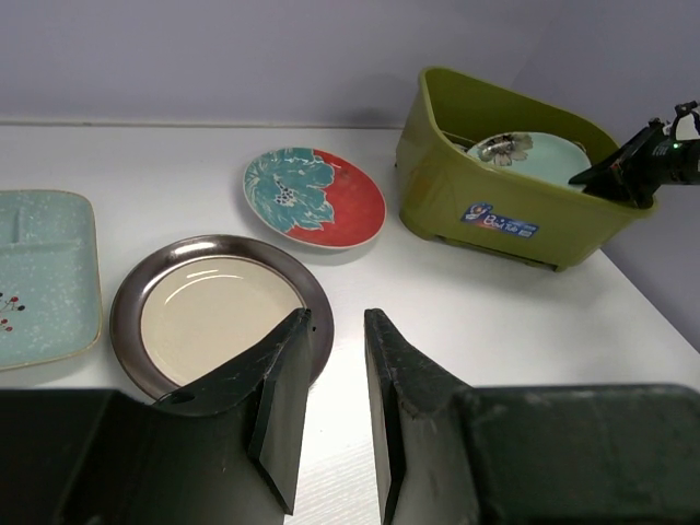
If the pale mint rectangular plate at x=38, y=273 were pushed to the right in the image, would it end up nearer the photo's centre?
Yes

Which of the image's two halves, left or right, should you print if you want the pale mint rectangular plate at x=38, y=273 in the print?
Left

